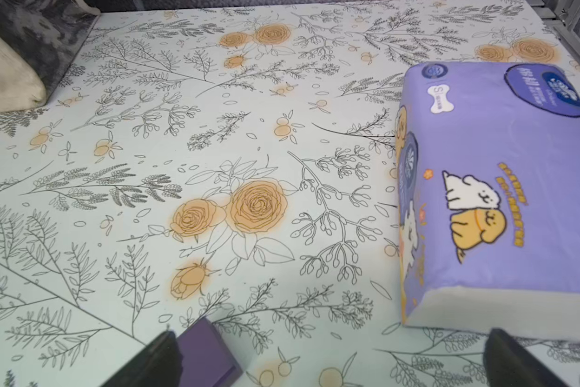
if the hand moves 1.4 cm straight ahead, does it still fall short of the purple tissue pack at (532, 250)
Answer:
Yes.
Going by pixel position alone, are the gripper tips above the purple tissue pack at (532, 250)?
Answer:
No.
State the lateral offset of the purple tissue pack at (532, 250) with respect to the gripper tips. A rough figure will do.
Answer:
8 cm right.
